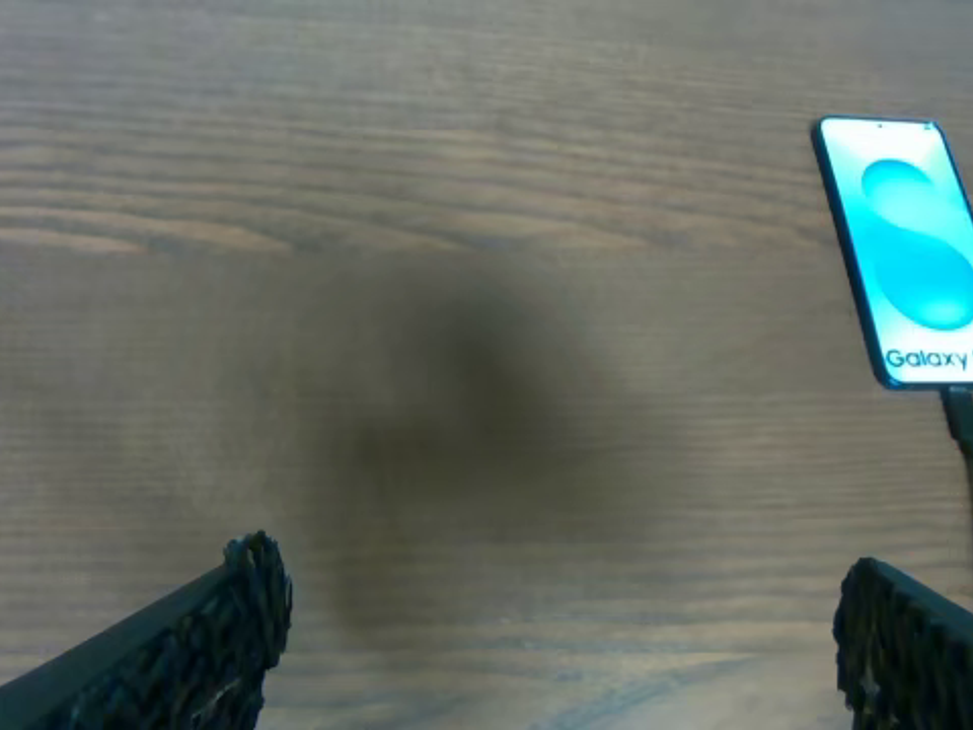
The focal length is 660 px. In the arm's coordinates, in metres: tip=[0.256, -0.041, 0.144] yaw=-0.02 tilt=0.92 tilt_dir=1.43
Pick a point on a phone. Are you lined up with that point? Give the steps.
Phone: at (929, 297)
Where the gripper would land if lowered vertically: (490, 650)
Gap right in the picture ≈ 0.201 m
Gap up in the picture ≈ 0.157 m
Picture right, in the arm's axes = (cos(yaw), sin(yaw)) = (cos(-0.02), sin(-0.02)) = (1.000, -0.020)
Picture up, in the arm's axes = (-sin(yaw), cos(yaw)) = (0.020, 1.000)
Move = gap right × picture right + gap up × picture up = 0.201 × (1.000, -0.020) + 0.157 × (0.020, 1.000) = (0.204, 0.153) m
Goal = tip + move = (0.256, -0.041) + (0.204, 0.153) = (0.460, 0.112) m
Distance to move = √(0.204² + 0.153²) = 0.255 m
Lined up (within 0.02 m)? 0.255 ≥ 0.02, so no
